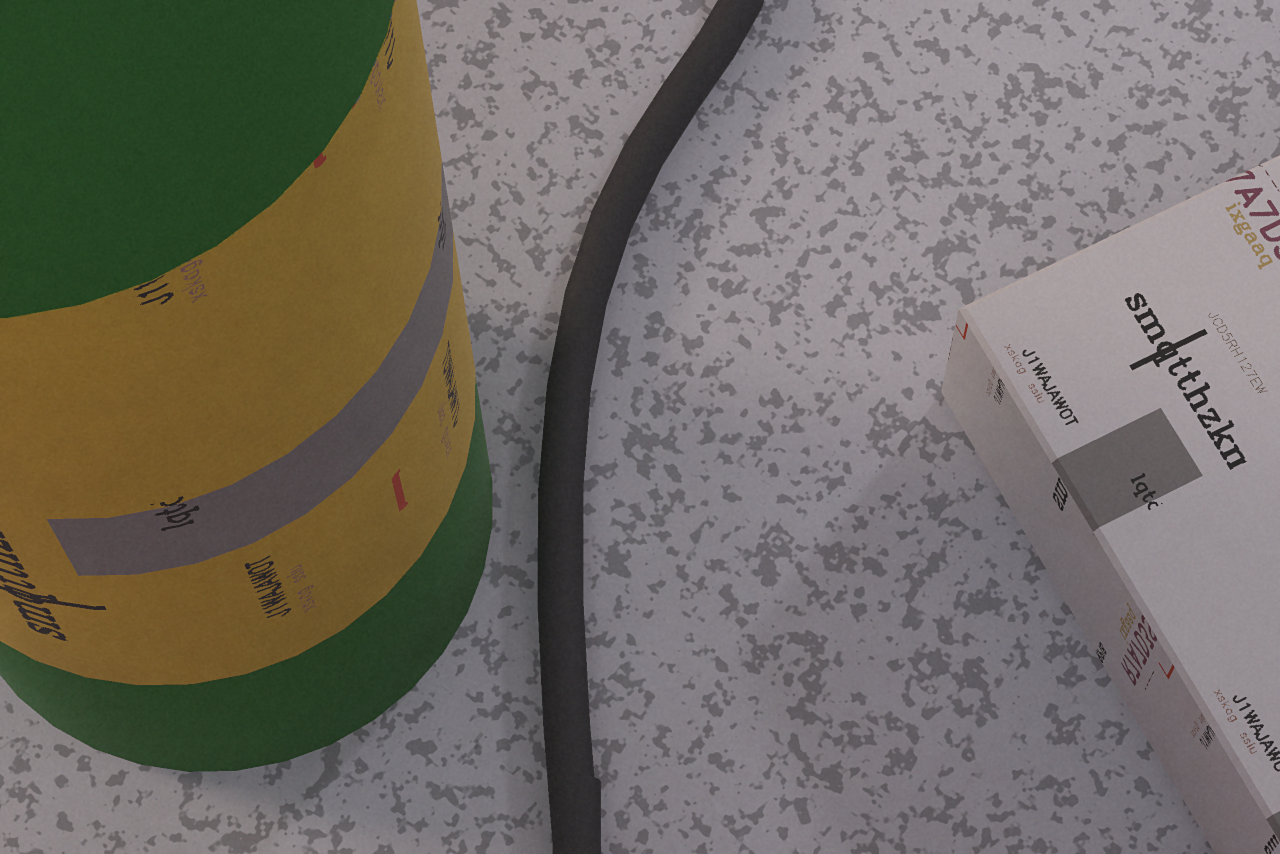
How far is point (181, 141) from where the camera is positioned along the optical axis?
0.826 ft

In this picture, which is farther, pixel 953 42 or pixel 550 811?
pixel 953 42

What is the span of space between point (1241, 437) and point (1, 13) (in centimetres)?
20.8

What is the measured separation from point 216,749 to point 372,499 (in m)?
0.066

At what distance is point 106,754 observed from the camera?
0.408m

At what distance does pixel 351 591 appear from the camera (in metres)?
0.364

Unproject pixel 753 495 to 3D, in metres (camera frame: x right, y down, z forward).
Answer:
(0.016, 0.010, 0.421)

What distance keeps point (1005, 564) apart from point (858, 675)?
2.6 centimetres

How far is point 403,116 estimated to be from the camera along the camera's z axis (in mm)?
294

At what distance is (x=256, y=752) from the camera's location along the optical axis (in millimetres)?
401

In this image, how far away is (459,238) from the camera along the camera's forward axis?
43.7cm

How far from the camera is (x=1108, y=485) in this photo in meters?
0.389

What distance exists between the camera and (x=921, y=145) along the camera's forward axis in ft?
1.448

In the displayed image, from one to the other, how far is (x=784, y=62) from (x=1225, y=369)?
0.089m

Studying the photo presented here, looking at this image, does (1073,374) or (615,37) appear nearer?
(1073,374)

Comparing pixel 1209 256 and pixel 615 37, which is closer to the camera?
pixel 1209 256

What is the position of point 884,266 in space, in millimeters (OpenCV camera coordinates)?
(35, -23, 434)

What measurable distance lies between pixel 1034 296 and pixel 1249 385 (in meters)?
0.030

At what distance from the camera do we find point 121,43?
0.235 meters

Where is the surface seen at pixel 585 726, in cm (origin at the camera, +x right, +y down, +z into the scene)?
(-0.7, 4.0, 40.4)
